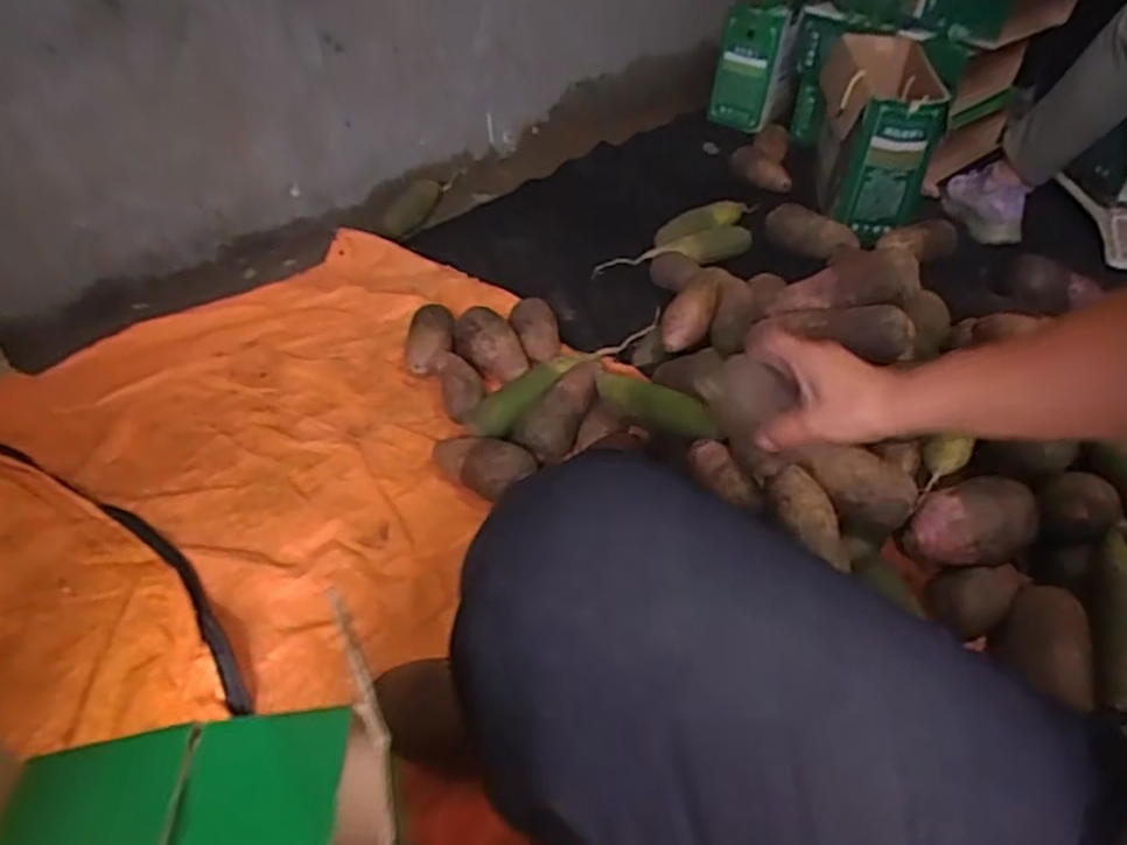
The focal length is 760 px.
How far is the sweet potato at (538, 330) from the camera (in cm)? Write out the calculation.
Edges: (523, 299), (552, 359)
True size ≈ 10.0 cm
Size in the image = sqrt((552 - 523)^2 + (359 - 299)^2) = 67 px
Depth = focal length * true size / size in the image = 760 * 10.0 / 67 = 113.4 cm
